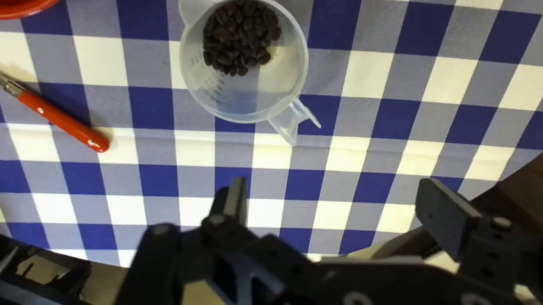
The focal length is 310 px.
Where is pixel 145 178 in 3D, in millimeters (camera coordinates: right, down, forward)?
(-138, 27, 342)

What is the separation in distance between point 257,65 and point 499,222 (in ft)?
0.73

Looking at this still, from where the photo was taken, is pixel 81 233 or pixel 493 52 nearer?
pixel 493 52

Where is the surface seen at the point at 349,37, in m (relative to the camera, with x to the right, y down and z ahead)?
(0.071, -0.105, 0.281)

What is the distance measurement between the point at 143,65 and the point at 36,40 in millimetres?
87

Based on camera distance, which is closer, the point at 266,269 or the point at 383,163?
the point at 266,269

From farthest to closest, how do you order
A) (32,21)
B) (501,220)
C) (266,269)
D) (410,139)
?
(410,139), (32,21), (501,220), (266,269)

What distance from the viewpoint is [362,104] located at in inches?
12.43

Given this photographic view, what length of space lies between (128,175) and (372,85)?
0.894 feet

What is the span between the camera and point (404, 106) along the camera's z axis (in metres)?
0.32

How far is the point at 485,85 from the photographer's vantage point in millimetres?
315

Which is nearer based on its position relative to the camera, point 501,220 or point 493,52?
point 501,220

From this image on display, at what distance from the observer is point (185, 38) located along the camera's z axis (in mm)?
187

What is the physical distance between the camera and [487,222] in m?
0.12

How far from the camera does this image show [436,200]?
5.63 inches

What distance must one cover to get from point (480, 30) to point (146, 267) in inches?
13.20

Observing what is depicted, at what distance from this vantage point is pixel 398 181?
14.56 inches

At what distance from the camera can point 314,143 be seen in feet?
1.10

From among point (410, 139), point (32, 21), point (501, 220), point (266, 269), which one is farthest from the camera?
point (410, 139)

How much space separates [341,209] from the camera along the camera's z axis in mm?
385

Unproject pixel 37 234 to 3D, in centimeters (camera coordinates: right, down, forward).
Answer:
(-28.0, 9.8, 37.3)

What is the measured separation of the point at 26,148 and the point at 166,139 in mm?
141

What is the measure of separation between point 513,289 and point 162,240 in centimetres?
10.0
